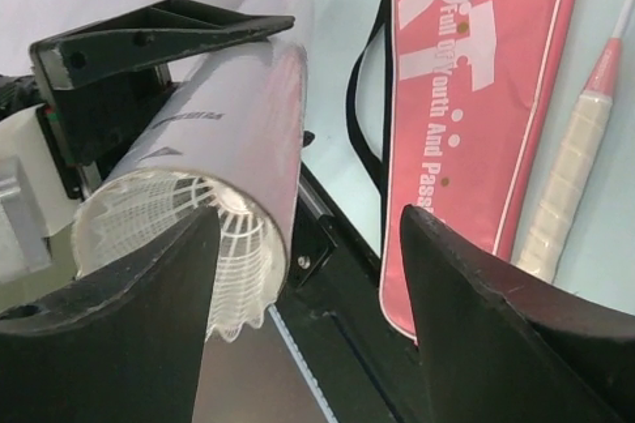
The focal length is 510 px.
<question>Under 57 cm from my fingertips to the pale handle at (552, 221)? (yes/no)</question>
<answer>Yes.</answer>
